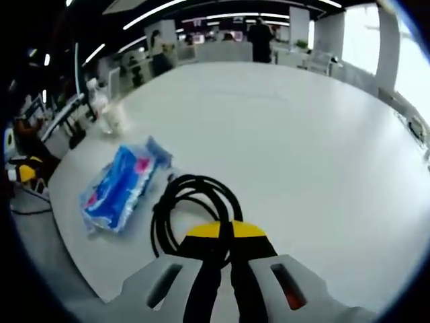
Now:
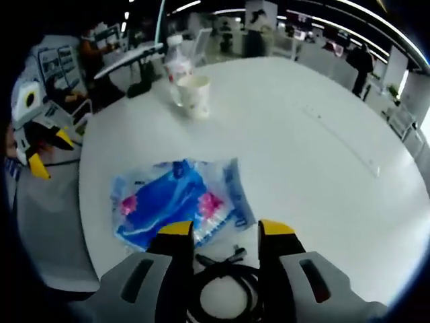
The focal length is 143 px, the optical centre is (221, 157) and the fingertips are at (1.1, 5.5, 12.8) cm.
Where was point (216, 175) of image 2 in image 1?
[141, 149]
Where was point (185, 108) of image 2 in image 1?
[113, 131]
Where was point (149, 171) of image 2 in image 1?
[100, 175]
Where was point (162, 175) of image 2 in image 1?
[109, 171]
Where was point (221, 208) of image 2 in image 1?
[149, 163]
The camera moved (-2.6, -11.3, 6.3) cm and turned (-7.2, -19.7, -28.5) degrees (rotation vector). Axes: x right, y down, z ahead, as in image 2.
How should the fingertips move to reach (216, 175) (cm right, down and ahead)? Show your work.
In image 1: (141, 149)
Lens distortion: too large to triangulate
Depth ≈ 19.8 cm
Right of the camera = (x - centre x) · depth / focal length = (216 - 221) · 19.8 / 143 = -0.7 cm
Down from the camera = (y - centre y) · depth / focal length = (175 - 157) · 19.8 / 143 = 2.5 cm
Offset = (right, down, depth) - fingertips = (-0.7, 2.5, 19.8) - (1.1, 5.5, 12.8) = (-1.8, -3.0, 7.0) cm
Between the fingers? no
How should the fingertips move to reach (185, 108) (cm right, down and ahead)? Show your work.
In image 1: (113, 131)
Lens distortion: too large to triangulate
Depth ≈ 27.6 cm
Right of the camera ≈ -7.6 cm
Down from the camera ≈ -10.3 cm
Offset = (right, down, depth) - fingertips = (-7.6, -10.3, 27.6) - (1.1, 5.5, 12.8) = (-8.7, -15.8, 14.8) cm
Between the fingers? no
